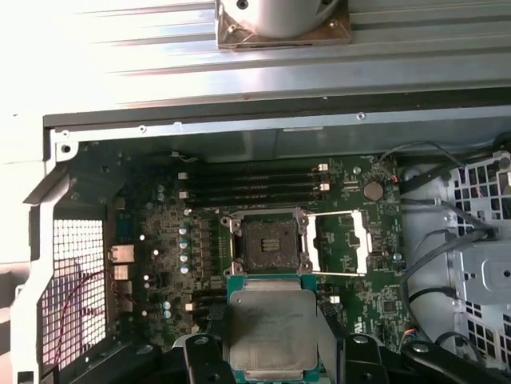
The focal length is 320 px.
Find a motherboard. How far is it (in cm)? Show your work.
Position in the image: (203, 223)
Endpoints: (134, 252), (401, 252)
Span in pixels = 401 − 134 = 267 px
True span ≈ 28.0 cm
Distance from the camera = focal length × true span / span in pixels = 320 × 28.0 / 267 = 33.6 cm
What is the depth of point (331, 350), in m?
0.122
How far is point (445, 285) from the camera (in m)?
0.344
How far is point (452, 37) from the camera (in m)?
0.371
